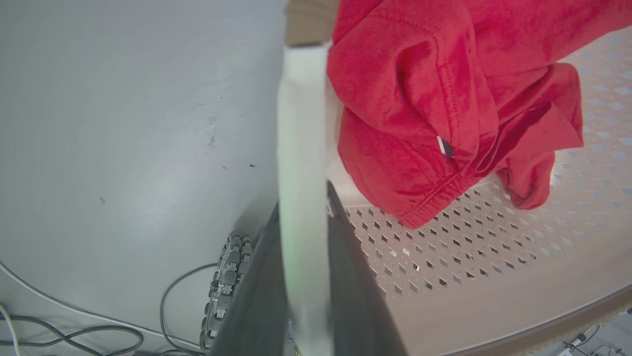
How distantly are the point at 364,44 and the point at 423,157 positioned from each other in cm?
10.5

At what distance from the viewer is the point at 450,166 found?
0.674 feet

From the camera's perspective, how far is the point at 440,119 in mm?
172

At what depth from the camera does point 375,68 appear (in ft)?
0.517

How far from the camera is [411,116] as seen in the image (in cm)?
18.1

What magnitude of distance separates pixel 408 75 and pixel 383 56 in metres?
0.022

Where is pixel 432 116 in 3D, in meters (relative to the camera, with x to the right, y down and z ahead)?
(0.084, -0.039, 0.173)

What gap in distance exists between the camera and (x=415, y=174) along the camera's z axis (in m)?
0.210

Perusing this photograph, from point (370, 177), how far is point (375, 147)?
0.100 ft

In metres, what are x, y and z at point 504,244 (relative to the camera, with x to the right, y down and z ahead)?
(0.181, 0.069, 0.225)

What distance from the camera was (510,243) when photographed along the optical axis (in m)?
0.225

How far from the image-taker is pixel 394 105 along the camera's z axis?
0.175 meters

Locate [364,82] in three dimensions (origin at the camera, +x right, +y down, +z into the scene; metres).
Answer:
(0.033, -0.060, 0.163)

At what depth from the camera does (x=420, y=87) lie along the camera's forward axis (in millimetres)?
163

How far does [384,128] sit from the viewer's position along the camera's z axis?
18.4cm
